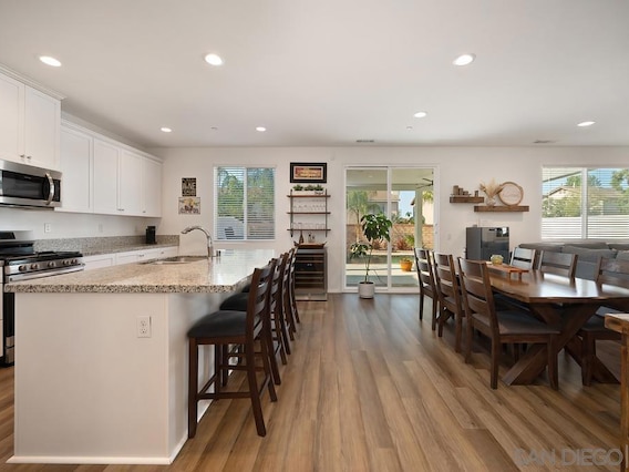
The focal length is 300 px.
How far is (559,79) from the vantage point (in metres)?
2.96

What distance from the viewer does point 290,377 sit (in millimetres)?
2421

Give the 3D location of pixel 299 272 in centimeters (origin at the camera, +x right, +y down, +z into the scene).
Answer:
(-24, 62, 511)

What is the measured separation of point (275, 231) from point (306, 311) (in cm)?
186

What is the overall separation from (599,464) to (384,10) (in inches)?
116

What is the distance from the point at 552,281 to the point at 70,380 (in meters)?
3.43

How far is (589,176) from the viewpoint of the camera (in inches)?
215

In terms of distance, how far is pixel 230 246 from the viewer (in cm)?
569

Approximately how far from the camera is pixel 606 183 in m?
5.43

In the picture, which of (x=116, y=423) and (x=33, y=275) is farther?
(x=33, y=275)

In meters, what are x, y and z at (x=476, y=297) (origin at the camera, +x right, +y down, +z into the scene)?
(1.45, 0.55, 2.60)

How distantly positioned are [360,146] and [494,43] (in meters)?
3.16

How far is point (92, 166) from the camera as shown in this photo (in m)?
4.12

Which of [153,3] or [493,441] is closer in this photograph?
[493,441]

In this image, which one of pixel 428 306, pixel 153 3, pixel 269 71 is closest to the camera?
pixel 153 3

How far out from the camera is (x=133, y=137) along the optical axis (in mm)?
5144

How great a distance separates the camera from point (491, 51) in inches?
98.5

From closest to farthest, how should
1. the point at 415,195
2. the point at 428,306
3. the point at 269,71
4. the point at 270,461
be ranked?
the point at 270,461, the point at 269,71, the point at 428,306, the point at 415,195

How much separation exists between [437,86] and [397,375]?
9.53 ft

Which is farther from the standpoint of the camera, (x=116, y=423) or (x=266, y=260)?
(x=266, y=260)

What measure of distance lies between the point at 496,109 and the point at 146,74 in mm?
4031

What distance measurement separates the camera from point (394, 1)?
1.96 meters

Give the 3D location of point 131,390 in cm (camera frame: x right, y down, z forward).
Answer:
(-93, 79, 156)
